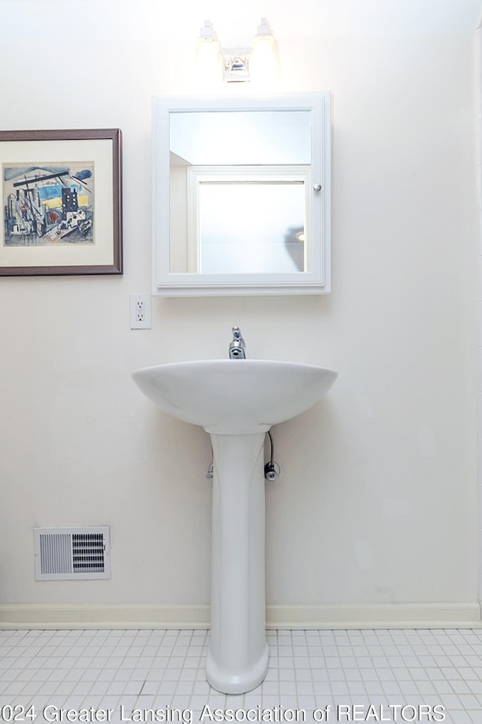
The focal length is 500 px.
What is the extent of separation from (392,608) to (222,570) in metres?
0.62

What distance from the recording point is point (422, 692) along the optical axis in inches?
47.8

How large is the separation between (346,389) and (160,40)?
48.5 inches

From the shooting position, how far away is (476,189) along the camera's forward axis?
1545mm

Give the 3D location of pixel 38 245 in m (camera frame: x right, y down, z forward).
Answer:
(-0.64, -0.36, 1.57)

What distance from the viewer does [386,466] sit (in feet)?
5.12

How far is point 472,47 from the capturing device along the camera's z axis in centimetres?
156

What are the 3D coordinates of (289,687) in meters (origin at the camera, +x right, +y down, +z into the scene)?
(0.12, 0.81, 1.24)

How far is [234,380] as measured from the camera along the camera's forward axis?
1113mm

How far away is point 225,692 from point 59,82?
1808 mm

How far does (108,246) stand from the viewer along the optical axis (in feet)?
5.11

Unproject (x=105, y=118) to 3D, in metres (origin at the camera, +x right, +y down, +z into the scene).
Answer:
(-0.43, -0.76, 1.58)

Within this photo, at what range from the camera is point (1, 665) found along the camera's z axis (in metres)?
1.35

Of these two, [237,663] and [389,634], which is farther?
[389,634]

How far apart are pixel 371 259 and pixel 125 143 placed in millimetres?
854

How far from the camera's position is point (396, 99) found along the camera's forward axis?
156 centimetres

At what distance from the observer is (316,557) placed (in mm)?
1550

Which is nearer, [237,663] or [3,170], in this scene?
[237,663]

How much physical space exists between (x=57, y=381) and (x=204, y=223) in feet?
2.23

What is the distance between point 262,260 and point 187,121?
48 centimetres

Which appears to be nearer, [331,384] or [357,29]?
[331,384]
